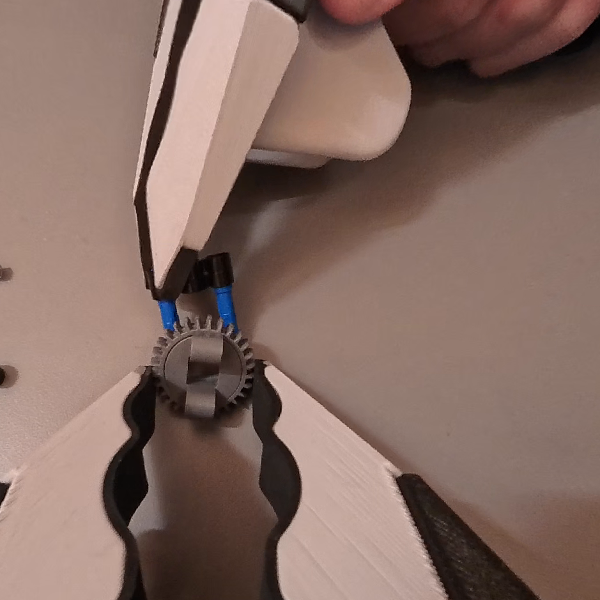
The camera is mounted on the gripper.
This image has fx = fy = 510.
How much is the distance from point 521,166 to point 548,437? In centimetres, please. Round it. 9 cm
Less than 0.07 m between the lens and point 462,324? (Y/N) N
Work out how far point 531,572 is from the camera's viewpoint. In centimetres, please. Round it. 14 cm
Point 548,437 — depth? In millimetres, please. 155 mm
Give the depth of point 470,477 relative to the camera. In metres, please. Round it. 0.15 m
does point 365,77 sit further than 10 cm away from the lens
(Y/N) Y
